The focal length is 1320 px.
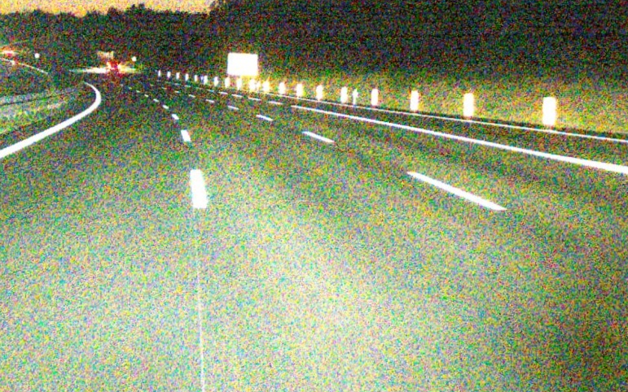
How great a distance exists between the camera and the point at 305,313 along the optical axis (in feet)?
29.4

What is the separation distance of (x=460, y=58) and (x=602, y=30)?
1867cm

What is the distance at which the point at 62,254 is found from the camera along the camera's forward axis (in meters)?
11.8

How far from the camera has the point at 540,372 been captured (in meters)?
7.24

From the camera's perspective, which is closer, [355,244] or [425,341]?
[425,341]

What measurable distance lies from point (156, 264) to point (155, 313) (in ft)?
7.81

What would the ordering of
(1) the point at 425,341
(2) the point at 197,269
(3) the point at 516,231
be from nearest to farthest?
1. (1) the point at 425,341
2. (2) the point at 197,269
3. (3) the point at 516,231

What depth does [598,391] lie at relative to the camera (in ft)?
22.5

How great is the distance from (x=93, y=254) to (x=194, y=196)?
19.4 feet

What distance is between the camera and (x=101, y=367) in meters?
7.17

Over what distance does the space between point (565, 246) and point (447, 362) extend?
5651 mm

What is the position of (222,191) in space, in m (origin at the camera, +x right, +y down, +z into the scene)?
(-1.30, -0.06, 18.64)

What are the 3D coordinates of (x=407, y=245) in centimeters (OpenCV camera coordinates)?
(90, 45, 1281)

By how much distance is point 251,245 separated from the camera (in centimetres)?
1259

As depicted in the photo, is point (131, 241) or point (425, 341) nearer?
point (425, 341)

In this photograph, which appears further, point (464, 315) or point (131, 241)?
point (131, 241)

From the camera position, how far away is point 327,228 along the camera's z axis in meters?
14.2

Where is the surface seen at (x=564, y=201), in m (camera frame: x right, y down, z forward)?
(3.29, 0.05, 17.54)

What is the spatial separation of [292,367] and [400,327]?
135 cm

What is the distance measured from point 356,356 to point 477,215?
8.36 m

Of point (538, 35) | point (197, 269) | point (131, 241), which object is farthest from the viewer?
point (538, 35)

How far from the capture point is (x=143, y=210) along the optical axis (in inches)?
620

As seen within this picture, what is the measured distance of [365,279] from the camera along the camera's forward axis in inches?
415
